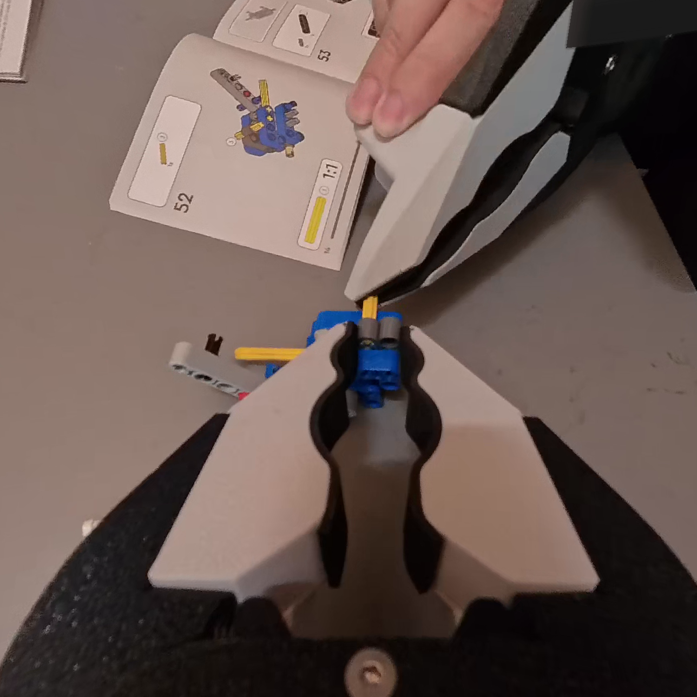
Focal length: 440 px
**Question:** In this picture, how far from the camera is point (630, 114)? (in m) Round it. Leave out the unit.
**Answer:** 0.28

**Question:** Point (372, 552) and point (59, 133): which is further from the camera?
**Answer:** point (59, 133)

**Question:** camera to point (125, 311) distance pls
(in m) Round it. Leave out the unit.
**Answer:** 0.18

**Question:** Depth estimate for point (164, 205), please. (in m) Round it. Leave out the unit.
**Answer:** 0.21

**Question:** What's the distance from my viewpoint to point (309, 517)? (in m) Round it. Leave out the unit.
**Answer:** 0.07

